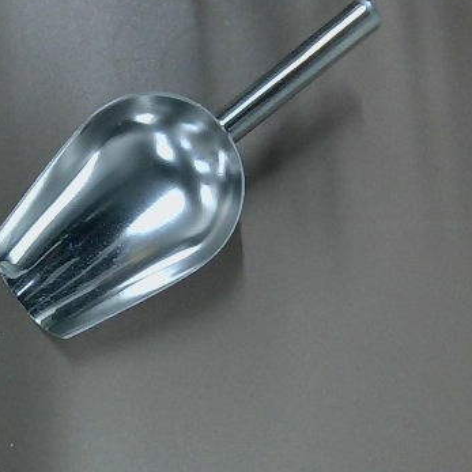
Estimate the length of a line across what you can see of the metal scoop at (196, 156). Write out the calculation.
Actual size: about 7.7 cm
Opposite edges: (135, 95), (242, 202)
Size in pixels = sqrt((242 - 135)^2 + (202 - 95)^2) = 151 px
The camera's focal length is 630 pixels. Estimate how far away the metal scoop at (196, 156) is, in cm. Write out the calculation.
Distance from the camera = focal length * actual size / size in pixels = 630 * 7.7 / 151 = 32.1 cm
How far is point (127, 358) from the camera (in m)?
0.35
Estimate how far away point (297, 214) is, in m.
0.35
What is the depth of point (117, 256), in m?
0.34
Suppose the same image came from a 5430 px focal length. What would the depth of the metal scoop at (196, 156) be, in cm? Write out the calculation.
Distance from the camera = focal length * actual size / size in pixels = 5430 * 7.7 / 151 = 276.9 cm
